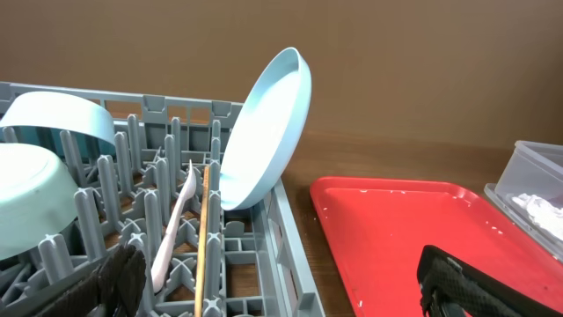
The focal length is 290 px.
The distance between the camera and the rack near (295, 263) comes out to 18.7 cm.
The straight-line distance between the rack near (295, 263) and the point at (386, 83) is 53.3 cm.
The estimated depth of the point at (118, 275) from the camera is 8.1 cm.
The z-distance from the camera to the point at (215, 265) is 21.2 cm.
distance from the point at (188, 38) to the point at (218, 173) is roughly 35.5 cm
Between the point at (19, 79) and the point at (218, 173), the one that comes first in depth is the point at (218, 173).
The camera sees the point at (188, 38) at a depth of 53.1 cm.
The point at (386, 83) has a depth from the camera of 61.4 cm.
